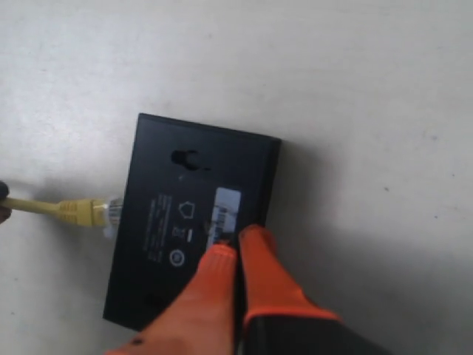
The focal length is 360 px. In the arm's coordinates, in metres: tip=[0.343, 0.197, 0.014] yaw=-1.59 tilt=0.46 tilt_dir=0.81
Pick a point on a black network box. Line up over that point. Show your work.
Black network box: at (199, 185)
Spot straight below the gripper: (261, 244)
Offset right in the image: about -0.015 m
Offset up in the image: about 0.026 m
Image right, in the arm's axes = (cos(yaw), sin(yaw)) = (cos(-1.59), sin(-1.59)) = (-0.019, -1.000)
Image up, in the arm's axes = (-sin(yaw), cos(yaw)) = (1.000, -0.019)
Move = offset right * image right + offset up * image up = -0.015 * (-0.019, -1.000) + 0.026 * (1.000, -0.019) = (0.026, 0.015) m
Target = tip + move = (0.343, 0.197) + (0.026, 0.015) = (0.369, 0.212) m
Distance to move = sqrt(0.026^2 + 0.015^2) = 0.030 m
Lined up before moving (within 0.02 m)? 0.030 >= 0.02, so no
